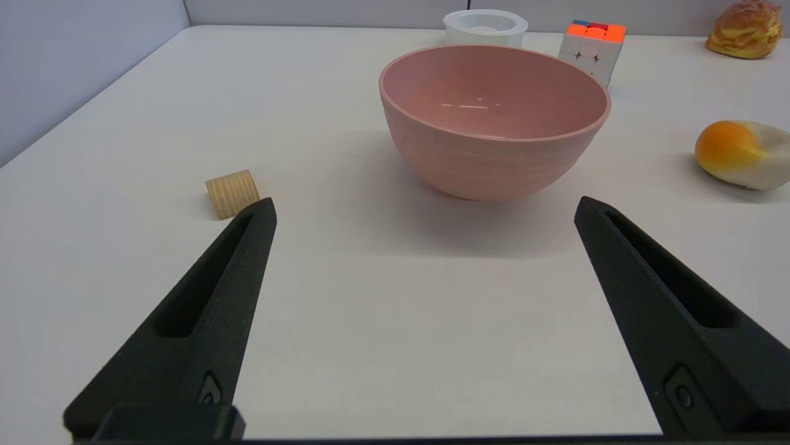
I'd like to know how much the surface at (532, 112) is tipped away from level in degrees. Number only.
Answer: 68
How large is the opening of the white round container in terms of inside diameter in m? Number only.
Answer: 0.090
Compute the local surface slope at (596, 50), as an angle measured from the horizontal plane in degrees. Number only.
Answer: 88
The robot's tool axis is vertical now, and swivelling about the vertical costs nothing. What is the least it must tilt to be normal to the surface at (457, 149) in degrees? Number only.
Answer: 78
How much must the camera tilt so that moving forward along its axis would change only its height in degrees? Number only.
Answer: 48
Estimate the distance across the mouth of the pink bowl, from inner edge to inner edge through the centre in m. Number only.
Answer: 0.141
